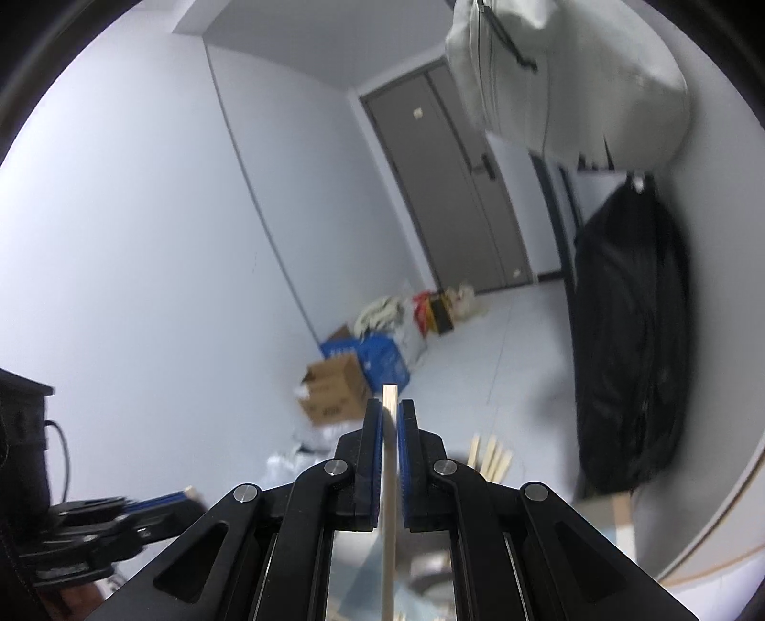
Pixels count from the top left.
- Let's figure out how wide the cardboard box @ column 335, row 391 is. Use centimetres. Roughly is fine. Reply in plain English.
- The cardboard box @ column 335, row 391 is approximately 30 centimetres in width.
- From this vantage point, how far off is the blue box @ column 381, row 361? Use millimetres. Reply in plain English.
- The estimated depth of the blue box @ column 381, row 361 from the camera is 1398 millimetres.
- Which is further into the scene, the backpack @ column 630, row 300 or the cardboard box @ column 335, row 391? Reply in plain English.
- Out of the backpack @ column 630, row 300 and the cardboard box @ column 335, row 391, the one further from the camera is the cardboard box.
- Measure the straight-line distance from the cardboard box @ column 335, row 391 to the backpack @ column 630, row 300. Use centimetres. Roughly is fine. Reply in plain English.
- The direct distance between the cardboard box @ column 335, row 391 and the backpack @ column 630, row 300 works out to 106 centimetres.
